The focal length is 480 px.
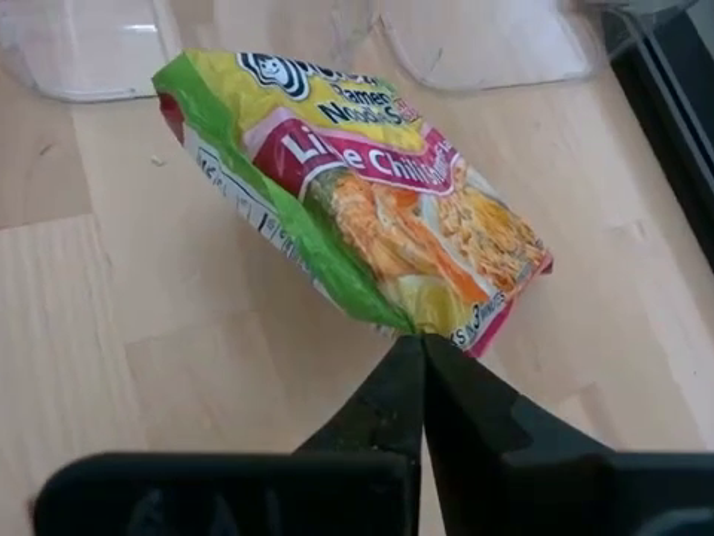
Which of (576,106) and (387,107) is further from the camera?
(576,106)

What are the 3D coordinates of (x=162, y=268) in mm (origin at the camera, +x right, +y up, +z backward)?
(-72, 0, -180)

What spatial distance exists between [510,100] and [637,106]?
3.57 inches

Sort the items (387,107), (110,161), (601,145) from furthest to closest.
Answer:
(601,145) > (110,161) > (387,107)

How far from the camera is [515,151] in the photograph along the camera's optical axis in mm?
251

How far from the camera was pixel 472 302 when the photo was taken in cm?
12.1

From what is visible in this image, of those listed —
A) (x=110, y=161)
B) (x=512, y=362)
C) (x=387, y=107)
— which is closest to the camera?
(x=387, y=107)

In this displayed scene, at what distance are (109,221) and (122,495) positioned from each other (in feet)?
0.54

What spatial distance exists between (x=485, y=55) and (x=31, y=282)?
0.796 feet

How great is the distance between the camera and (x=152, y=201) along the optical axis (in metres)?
0.19

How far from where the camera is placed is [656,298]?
248mm

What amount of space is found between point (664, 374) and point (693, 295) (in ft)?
0.18

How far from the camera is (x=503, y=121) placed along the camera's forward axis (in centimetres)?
25.6

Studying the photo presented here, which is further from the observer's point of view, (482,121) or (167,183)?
(482,121)

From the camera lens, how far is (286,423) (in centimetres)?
17.5

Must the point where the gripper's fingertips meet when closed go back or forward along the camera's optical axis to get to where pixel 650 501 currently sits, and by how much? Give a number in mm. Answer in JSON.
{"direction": "back", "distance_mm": 74}

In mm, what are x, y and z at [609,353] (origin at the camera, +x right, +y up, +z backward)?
(122, -41, -228)

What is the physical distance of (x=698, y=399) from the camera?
0.23m

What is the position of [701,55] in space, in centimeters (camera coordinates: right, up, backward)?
(133.0, 81.9, -180.9)

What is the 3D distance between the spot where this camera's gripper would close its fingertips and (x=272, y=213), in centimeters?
4.8

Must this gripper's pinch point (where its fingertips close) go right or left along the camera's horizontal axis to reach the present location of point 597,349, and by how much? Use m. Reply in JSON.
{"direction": "right", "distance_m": 0.101}

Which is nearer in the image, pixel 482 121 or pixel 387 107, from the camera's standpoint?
pixel 387 107

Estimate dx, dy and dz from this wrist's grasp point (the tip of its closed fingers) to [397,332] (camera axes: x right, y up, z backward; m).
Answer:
(-0.004, 0.004, -0.005)

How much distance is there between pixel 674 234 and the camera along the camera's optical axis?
0.878 ft

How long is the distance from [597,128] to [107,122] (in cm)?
25.4

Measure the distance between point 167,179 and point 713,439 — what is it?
0.918 ft

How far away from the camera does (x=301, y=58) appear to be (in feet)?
0.75
